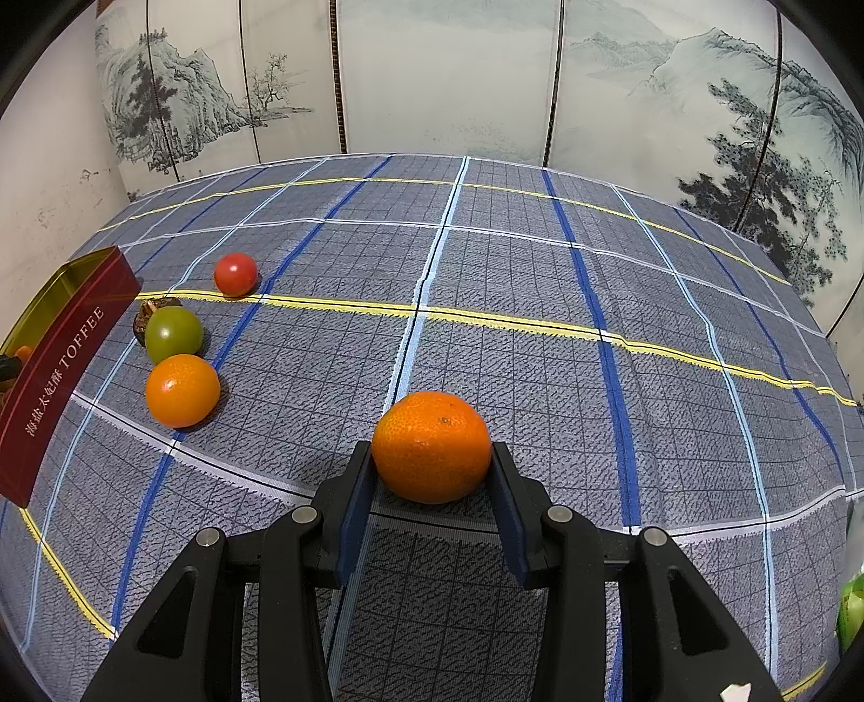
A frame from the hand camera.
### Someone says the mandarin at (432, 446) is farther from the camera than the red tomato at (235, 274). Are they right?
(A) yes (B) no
B

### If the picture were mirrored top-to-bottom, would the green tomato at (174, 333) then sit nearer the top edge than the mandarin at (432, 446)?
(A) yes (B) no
B

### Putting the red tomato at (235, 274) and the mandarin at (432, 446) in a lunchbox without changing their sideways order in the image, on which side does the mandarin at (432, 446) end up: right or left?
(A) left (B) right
B

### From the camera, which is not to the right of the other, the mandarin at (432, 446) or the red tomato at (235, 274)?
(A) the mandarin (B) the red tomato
B

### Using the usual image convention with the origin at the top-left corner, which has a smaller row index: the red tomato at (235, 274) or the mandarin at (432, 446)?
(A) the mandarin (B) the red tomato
B

